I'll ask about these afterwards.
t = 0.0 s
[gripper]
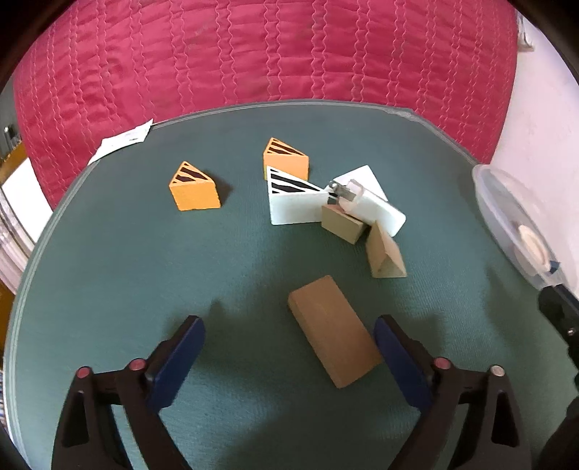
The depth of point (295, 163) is 7.5 inches.
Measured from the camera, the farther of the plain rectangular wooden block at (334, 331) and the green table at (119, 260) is the green table.
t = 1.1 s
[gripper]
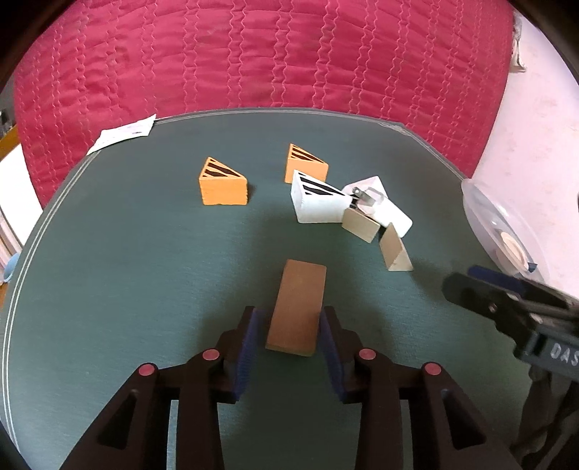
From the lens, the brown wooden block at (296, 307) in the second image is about 4.9 inches away.
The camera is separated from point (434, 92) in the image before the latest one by 15.8 inches.
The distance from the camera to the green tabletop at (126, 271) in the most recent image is 5.5 inches.
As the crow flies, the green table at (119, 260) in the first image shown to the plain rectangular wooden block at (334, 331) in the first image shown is 7.0 inches.
